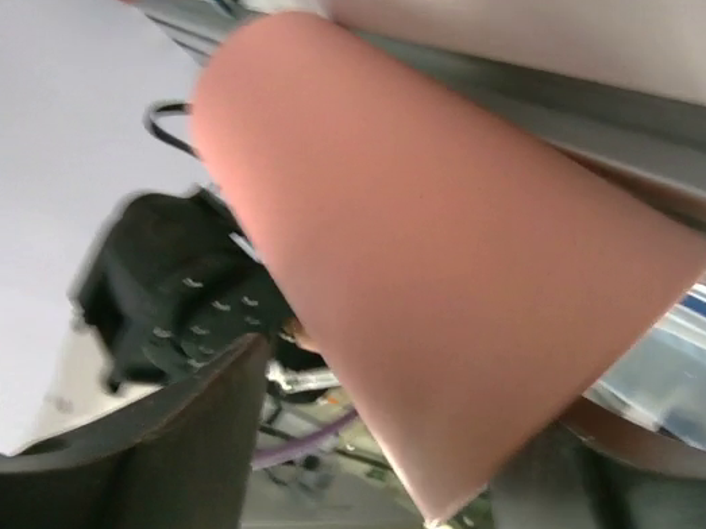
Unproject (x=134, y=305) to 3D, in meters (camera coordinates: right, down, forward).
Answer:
(-0.093, 0.018, 0.230)

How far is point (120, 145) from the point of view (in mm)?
513

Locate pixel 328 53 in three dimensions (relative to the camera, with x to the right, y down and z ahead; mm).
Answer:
(-6, -52, 131)

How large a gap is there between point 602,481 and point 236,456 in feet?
0.241

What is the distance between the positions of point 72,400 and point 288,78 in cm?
20.1

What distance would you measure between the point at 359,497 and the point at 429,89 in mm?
772

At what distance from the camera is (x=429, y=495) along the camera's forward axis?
0.291 ft

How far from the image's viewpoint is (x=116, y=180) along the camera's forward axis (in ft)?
1.722

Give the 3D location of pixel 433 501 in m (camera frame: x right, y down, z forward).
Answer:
(0.014, 0.040, 0.088)

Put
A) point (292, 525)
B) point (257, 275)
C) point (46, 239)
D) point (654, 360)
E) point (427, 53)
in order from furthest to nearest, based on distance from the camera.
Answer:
1. point (292, 525)
2. point (46, 239)
3. point (654, 360)
4. point (257, 275)
5. point (427, 53)

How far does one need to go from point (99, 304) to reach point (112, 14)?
12.84 inches

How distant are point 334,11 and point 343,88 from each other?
0.048 metres

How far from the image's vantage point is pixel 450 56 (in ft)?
0.423

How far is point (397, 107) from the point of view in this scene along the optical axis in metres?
0.113

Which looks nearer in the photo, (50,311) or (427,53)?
(427,53)

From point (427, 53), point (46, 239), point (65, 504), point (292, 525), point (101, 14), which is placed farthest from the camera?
point (292, 525)

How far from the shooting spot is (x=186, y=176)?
56.0 centimetres

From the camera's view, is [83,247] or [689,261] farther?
[83,247]

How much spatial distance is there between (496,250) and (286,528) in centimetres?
60.3

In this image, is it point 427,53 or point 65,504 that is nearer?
point 65,504

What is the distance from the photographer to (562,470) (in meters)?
0.071

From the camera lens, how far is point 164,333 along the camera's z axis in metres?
0.229

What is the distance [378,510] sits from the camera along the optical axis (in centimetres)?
78.1
